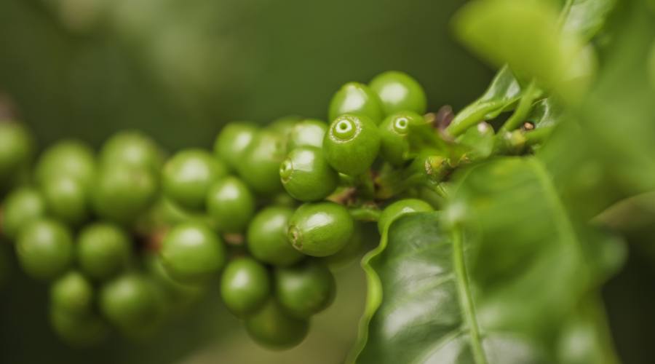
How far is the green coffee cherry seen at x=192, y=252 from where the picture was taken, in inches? 9.1
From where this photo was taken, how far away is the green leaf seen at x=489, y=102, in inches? 8.0
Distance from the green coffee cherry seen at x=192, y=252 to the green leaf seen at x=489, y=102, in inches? 2.8
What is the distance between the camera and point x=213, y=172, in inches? 9.5
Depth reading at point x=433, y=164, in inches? 7.9
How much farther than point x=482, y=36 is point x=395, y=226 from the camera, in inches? 1.5
